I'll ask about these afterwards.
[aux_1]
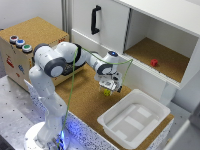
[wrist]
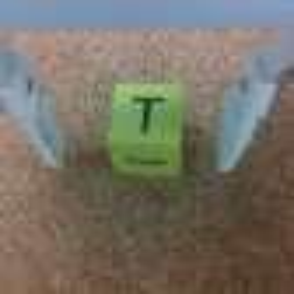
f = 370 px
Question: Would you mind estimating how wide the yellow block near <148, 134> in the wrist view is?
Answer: 3.2 centimeters

